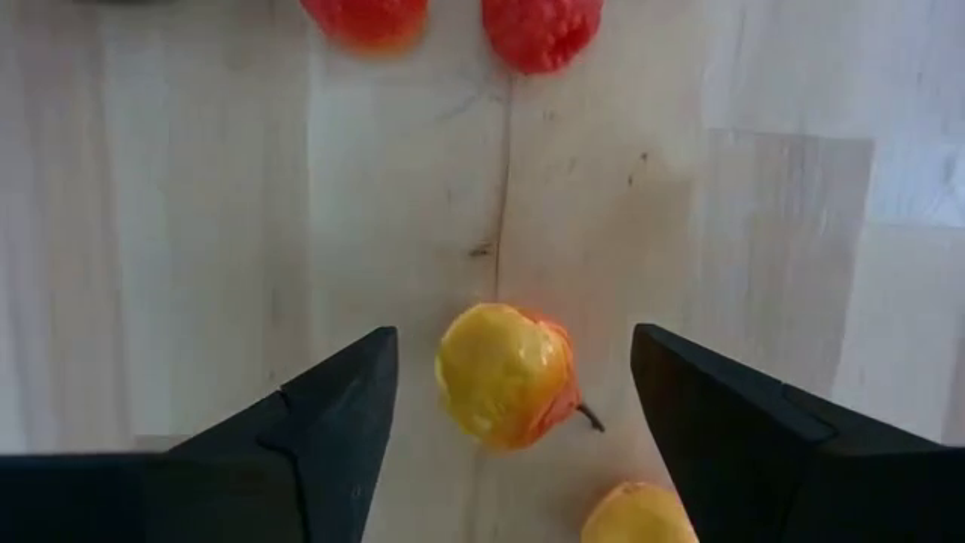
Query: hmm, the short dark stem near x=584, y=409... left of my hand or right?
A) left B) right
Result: B) right
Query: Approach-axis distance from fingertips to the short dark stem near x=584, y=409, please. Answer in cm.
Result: 0.9 centimetres.
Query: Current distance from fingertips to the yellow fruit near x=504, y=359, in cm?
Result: 1.2 centimetres.
